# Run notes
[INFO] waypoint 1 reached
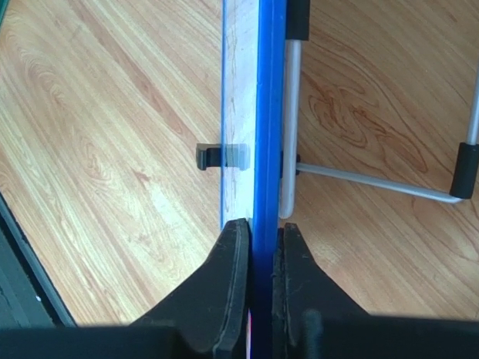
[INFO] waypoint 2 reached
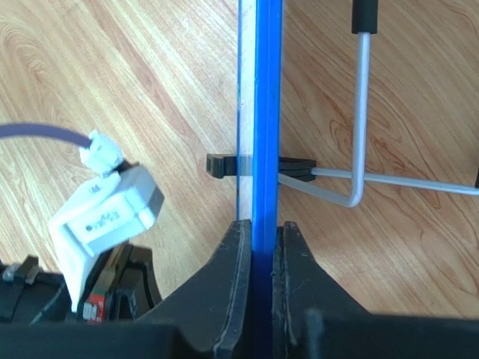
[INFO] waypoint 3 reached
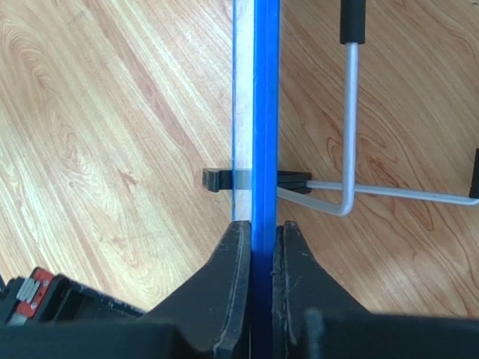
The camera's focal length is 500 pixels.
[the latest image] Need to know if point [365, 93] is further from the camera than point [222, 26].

no

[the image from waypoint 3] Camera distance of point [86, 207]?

About 43.6 cm from the camera.

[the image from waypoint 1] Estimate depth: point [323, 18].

28.6 cm, roughly.

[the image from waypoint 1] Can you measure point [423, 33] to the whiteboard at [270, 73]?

Roughly 17.4 cm in a straight line.

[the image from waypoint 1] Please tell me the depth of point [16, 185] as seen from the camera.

About 56.7 cm from the camera.

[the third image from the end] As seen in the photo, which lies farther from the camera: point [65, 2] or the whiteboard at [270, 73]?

Point [65, 2] sits farther back.

